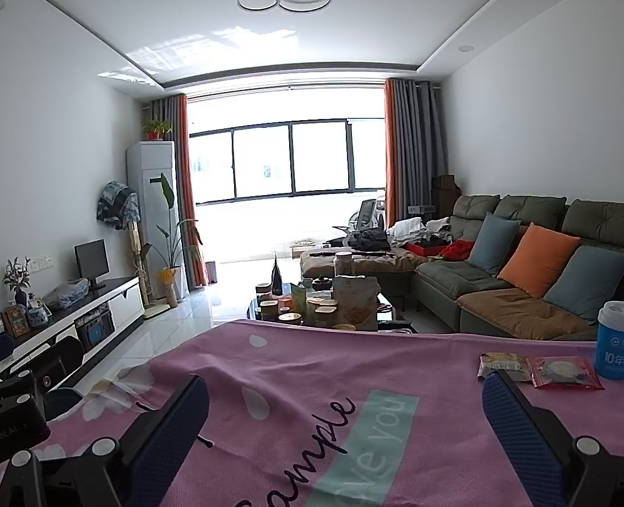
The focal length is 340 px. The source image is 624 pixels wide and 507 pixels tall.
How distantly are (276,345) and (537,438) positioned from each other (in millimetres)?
338

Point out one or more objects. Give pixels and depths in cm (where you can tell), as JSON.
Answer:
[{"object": "blue paper cup", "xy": [617, 343], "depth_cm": 20.1}, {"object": "red wrapper", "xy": [565, 373], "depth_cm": 22.7}, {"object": "pink flowered cloth", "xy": [287, 387], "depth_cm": 28.1}, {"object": "pale snack wrapper", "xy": [503, 365]}, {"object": "cluttered coffee table", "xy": [331, 307], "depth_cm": 101.6}]

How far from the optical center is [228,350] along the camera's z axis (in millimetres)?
367

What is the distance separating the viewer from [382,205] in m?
3.522

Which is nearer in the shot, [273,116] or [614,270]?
[614,270]

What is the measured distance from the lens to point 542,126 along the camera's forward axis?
64.99 inches

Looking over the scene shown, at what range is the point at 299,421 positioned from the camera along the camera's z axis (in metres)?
0.229

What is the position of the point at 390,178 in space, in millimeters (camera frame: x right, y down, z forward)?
(767, -749, 3247)

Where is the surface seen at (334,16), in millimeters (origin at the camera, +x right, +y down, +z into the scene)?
(105, -1645, 1920)

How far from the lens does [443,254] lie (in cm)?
216.8

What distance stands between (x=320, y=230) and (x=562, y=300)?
136.61 inches

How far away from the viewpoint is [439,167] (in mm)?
3179

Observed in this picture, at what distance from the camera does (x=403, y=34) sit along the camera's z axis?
218.2cm

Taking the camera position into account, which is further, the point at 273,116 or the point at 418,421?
the point at 273,116

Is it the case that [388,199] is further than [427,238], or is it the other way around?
[388,199]

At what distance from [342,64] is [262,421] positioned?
323.0cm

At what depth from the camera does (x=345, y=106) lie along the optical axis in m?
3.795

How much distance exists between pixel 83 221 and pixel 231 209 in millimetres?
2309
